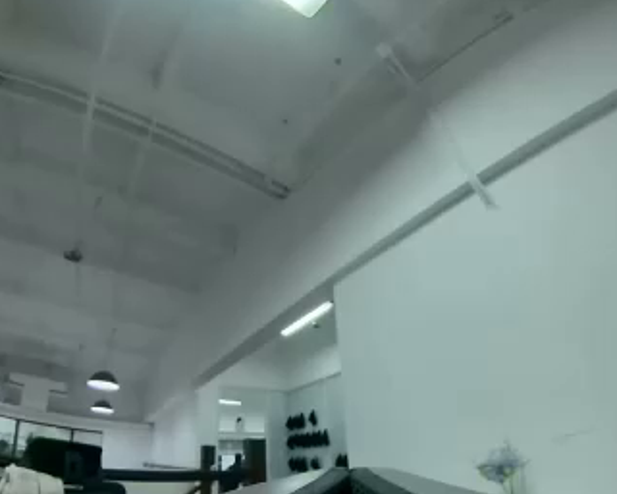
### I want to know how far the point at (110, 332) is from the point at (286, 427). Answer in m.
It comes to 3.70 metres.

### From where this photo was taken, how far away is the point at (110, 332)? Answer in m.
The point at (110, 332) sits about 4.80 metres away.

### Between the point at (78, 344) and the point at (427, 329), which is nearer the lens?
Looks like the point at (427, 329).

